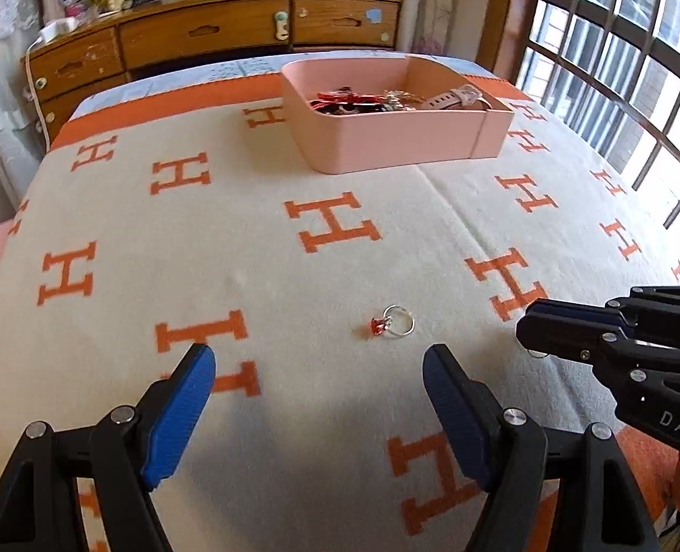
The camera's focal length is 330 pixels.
> Find the distance between point (578, 116) and the camera. [mm] Number only.
597
> Find the distance between point (162, 280) and the camera. [mm] Number only.
161
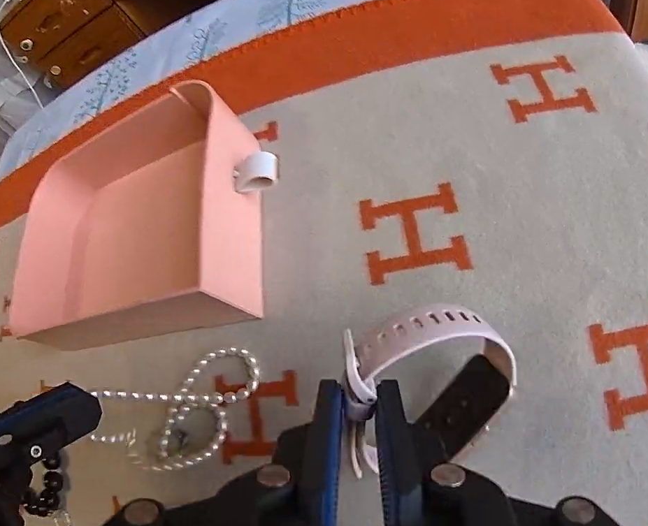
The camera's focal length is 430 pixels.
> Find the distance between point (185, 354) and the camera. [mm] Number only.
218
> Find the distance between point (191, 498) and the camera. [mm] Number only.
188
